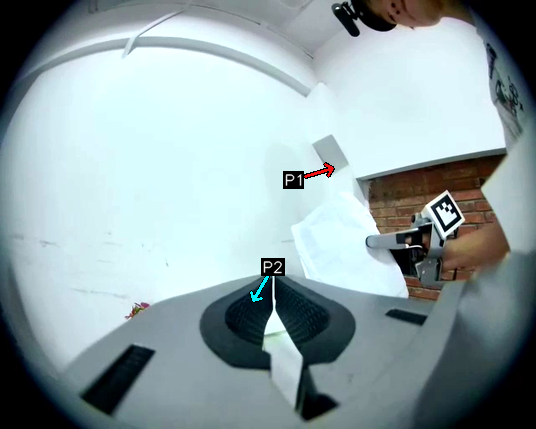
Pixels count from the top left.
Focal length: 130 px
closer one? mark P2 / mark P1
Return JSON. {"estimate": "mark P2"}
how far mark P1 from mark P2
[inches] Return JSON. {"estimate_in": 34}
